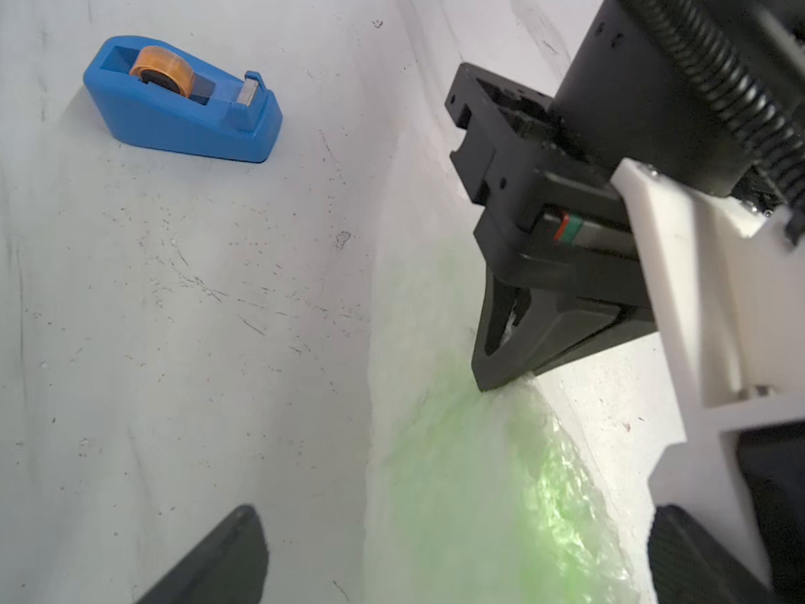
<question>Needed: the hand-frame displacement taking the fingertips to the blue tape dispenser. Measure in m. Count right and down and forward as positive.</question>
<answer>[-0.204, -0.041, +0.269]</answer>
